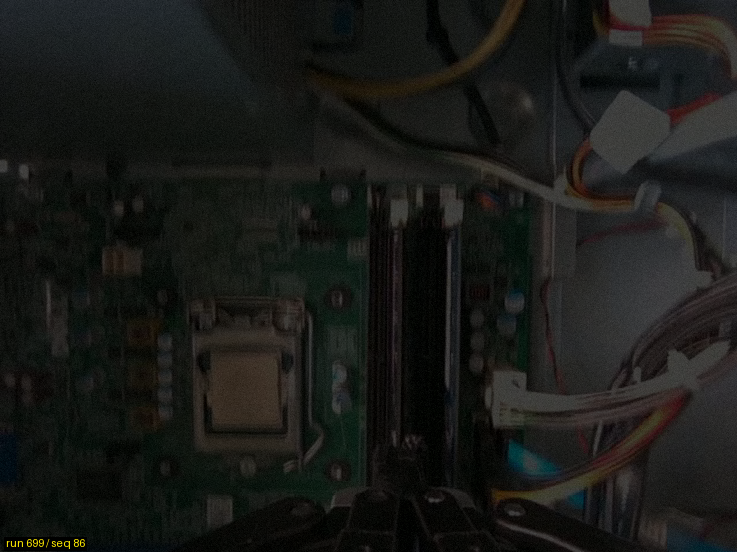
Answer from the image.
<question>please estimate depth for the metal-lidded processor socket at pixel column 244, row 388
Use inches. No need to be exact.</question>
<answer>approx. 8 inches</answer>
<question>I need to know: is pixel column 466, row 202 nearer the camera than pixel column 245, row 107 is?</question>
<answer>no</answer>
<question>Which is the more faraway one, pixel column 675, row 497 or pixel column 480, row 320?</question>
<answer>pixel column 675, row 497</answer>
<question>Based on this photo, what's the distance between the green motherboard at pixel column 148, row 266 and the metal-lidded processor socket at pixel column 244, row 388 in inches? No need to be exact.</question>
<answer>approx. 3 inches</answer>
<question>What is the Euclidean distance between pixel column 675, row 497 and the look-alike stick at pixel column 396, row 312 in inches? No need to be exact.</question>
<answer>approx. 7 inches</answer>
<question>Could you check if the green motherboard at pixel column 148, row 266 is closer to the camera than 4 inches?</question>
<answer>no</answer>
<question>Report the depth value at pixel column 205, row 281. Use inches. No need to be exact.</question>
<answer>approx. 8 inches</answer>
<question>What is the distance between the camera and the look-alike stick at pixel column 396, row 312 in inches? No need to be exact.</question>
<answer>approx. 7 inches</answer>
